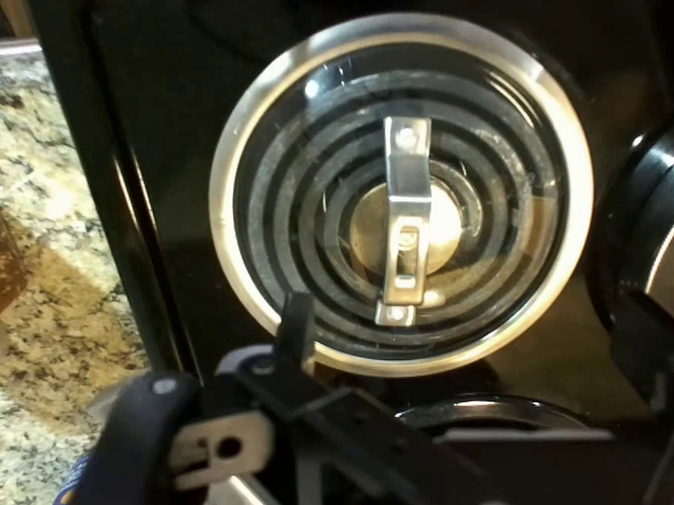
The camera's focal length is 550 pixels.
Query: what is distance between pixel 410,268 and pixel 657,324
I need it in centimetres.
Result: About 14 centimetres, straight-line.
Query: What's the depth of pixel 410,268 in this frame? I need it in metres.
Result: Close to 0.26 metres.
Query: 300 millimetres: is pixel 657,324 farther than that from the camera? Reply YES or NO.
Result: NO
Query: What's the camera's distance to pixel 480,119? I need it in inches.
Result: Maybe 10 inches.
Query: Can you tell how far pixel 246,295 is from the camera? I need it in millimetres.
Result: Depth: 283 millimetres.
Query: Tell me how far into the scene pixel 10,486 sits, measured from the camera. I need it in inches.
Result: Depth: 17 inches.
